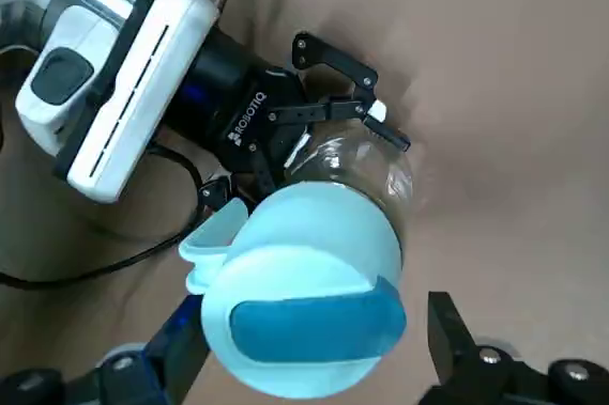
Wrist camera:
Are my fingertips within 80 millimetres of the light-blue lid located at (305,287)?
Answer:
yes
